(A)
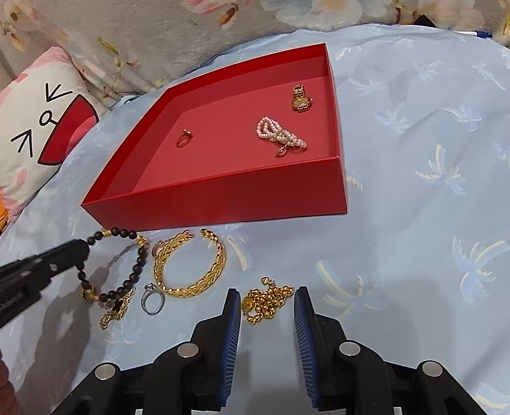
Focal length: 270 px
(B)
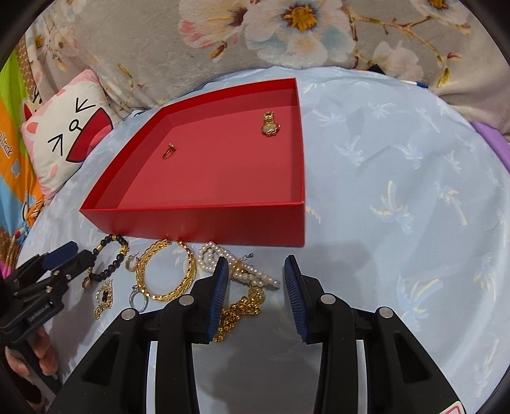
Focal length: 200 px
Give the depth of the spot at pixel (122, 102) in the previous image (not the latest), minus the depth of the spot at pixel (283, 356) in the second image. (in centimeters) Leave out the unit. 51.9
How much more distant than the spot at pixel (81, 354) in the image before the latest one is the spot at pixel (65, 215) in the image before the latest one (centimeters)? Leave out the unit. 18.0
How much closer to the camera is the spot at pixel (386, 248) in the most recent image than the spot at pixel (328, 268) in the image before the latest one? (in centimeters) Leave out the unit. 3.8
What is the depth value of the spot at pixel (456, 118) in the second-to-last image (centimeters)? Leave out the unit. 20.7
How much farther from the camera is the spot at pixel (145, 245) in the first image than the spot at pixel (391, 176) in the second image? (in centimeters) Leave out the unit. 7.3
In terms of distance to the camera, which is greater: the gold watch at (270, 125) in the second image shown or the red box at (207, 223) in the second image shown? gold watch
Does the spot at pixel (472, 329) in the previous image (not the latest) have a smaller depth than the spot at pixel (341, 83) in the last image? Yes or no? Yes.
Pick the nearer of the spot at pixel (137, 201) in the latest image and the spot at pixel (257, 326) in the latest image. spot at pixel (257, 326) in the latest image
